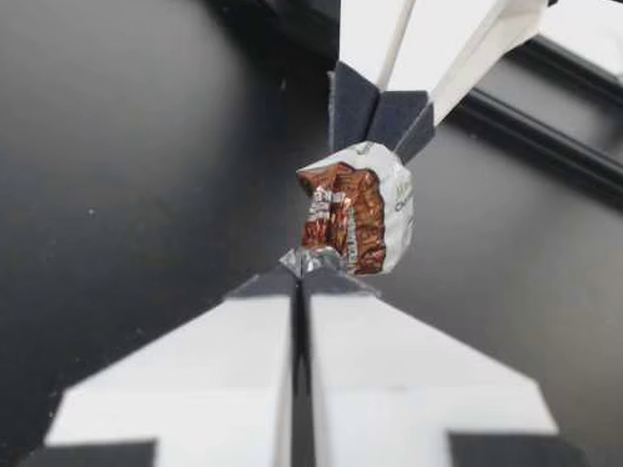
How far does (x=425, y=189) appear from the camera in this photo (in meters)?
0.529

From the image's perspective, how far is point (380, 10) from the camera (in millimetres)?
166

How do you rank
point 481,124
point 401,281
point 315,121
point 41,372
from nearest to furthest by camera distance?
1. point 41,372
2. point 401,281
3. point 315,121
4. point 481,124

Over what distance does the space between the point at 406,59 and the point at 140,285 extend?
239 millimetres

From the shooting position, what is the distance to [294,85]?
550 millimetres

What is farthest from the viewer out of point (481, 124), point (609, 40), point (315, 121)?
point (609, 40)

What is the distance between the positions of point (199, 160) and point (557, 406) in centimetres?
24.1

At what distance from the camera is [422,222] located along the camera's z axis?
50.1 centimetres

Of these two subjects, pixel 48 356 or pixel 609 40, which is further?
pixel 609 40

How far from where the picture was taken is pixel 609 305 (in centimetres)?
52.7

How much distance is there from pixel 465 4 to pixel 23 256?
0.849 ft

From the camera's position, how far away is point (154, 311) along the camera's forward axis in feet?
1.197

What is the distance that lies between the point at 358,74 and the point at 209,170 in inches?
11.50

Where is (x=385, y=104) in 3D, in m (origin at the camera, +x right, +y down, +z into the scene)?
(0.015, -0.026, 0.163)

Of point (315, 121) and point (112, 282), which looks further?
point (315, 121)

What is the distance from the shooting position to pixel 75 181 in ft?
1.313

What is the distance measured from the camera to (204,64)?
522 mm

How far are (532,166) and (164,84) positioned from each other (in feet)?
0.954

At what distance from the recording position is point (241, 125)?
1.614ft

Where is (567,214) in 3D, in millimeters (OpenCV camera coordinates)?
(188, -14, 586)

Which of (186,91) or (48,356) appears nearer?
(48,356)

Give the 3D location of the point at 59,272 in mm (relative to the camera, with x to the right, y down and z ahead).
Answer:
(-113, 18, 358)

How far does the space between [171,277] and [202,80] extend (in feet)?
0.565
